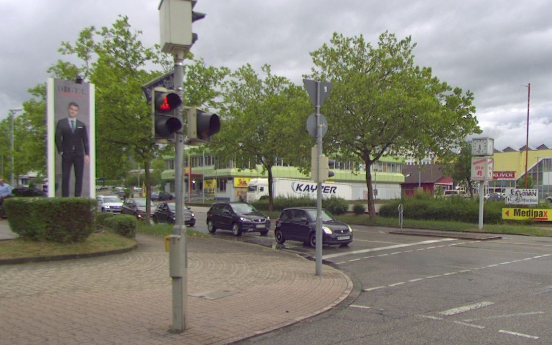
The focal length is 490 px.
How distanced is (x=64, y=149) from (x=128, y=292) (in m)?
12.0

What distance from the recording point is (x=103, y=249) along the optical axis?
525 inches

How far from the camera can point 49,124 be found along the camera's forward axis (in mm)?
18351

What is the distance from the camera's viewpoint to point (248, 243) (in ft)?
62.9

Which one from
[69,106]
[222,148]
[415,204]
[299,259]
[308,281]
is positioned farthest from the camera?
[222,148]

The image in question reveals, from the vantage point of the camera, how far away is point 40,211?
11983 mm

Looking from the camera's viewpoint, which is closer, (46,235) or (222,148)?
(46,235)

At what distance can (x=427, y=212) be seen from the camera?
33910 mm

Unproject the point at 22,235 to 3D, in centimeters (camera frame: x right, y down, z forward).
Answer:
(-600, 147, 1213)

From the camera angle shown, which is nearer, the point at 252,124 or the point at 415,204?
the point at 415,204

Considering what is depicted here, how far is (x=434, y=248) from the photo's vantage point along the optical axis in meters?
17.1

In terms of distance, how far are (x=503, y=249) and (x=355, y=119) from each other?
15.7 m

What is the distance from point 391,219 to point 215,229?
477 inches

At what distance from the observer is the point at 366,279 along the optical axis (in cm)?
1101

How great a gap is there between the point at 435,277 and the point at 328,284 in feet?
8.59

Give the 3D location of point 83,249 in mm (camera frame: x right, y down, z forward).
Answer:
(-4856, 1908, 12760)

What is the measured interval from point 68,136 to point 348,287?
43.3ft

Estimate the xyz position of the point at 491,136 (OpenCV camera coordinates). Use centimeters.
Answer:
(1259, -208, 2786)

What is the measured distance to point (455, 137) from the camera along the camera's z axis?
95.7 ft

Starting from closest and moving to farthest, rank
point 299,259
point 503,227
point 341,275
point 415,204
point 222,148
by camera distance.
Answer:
point 341,275 → point 299,259 → point 503,227 → point 415,204 → point 222,148

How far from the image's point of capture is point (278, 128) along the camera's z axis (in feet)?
104

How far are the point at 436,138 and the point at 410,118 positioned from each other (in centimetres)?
366

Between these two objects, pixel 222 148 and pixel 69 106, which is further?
pixel 222 148
